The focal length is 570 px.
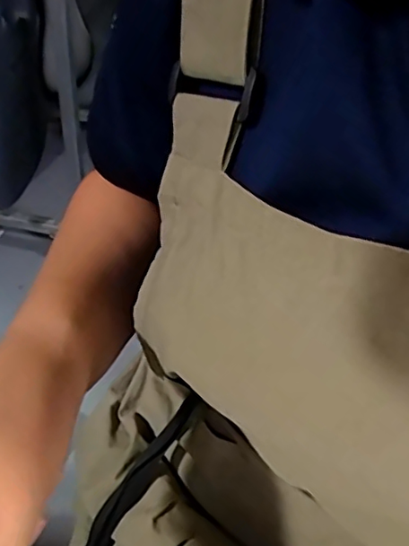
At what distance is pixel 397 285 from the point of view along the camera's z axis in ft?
0.531

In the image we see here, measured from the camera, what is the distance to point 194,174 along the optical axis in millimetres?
222

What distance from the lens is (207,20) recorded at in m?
0.202

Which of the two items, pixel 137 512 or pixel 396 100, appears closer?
pixel 396 100

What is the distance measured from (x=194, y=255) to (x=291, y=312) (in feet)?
0.169

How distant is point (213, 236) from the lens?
0.212m

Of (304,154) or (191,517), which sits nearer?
(304,154)

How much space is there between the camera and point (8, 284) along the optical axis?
136.3cm

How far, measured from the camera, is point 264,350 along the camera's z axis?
19.8cm

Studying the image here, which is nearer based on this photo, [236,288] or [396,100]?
[396,100]

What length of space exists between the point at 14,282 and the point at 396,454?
1.293 m

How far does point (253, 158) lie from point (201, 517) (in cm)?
24.8

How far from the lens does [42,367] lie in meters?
0.204

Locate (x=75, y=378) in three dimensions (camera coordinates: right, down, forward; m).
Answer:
(-0.049, 0.040, 0.211)

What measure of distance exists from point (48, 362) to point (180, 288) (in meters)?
0.059

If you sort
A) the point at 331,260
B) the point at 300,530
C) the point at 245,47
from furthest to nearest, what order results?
the point at 300,530 > the point at 245,47 > the point at 331,260

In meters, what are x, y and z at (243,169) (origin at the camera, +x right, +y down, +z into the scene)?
(0.014, -0.037, 0.208)

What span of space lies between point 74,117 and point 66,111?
26mm

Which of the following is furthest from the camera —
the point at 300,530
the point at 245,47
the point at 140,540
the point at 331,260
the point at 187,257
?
the point at 140,540

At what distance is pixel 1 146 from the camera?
43.47 inches

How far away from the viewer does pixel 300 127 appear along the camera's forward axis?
0.622 feet

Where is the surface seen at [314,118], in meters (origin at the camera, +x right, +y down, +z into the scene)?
(0.034, -0.049, 0.187)

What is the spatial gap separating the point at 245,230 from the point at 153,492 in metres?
0.235
